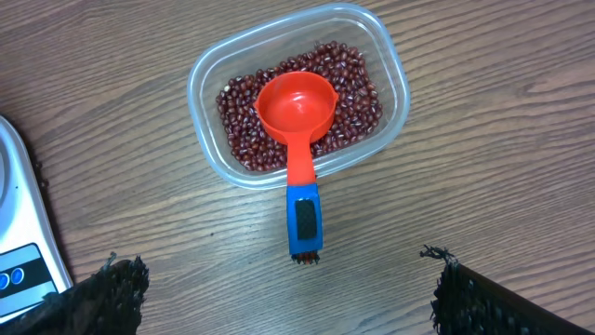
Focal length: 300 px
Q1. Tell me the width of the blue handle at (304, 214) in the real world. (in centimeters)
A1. 2 cm

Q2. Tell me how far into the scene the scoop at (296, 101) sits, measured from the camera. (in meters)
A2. 0.27 m

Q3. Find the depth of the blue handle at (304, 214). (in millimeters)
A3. 199 mm

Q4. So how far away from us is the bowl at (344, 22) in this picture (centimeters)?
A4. 23 cm

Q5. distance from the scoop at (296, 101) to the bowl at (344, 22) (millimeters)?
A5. 74 mm

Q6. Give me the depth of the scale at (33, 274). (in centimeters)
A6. 28 cm

